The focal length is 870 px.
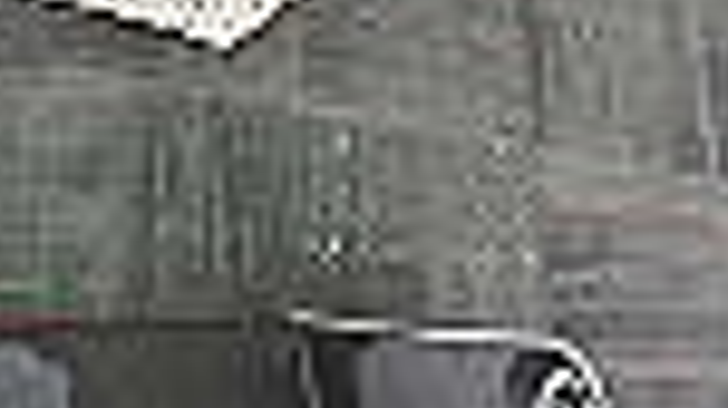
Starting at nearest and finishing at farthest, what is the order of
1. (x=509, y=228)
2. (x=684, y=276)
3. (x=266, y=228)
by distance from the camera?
(x=266, y=228)
(x=509, y=228)
(x=684, y=276)

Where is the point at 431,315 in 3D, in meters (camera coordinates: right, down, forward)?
(0.072, 0.122, 0.992)

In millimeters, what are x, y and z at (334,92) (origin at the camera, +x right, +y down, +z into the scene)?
(-33, -125, 965)

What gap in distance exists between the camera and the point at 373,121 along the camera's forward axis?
99.1cm

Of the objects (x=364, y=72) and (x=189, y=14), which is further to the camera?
(x=364, y=72)

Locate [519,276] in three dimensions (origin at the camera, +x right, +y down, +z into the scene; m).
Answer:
(0.181, 0.085, 1.075)

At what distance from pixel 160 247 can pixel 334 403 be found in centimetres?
29.0

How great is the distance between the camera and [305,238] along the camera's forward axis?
2.982 ft

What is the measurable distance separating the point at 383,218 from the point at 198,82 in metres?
0.256

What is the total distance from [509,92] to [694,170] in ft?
1.169

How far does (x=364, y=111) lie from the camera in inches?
38.79

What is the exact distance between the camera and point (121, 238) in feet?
2.587

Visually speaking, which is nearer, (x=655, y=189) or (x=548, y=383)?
(x=548, y=383)

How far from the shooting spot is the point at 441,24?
3.545 ft

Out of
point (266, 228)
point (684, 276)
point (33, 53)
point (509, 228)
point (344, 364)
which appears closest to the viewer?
point (344, 364)

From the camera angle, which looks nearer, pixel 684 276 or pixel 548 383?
pixel 548 383

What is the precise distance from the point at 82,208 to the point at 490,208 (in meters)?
0.501

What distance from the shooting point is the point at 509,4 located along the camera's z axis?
1160 millimetres

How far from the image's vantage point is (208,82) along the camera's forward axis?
2.859 feet

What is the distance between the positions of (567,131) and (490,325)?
0.298 meters

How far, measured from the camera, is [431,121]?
104.1cm

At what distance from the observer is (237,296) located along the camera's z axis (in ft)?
2.793

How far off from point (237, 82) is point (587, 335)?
543 mm
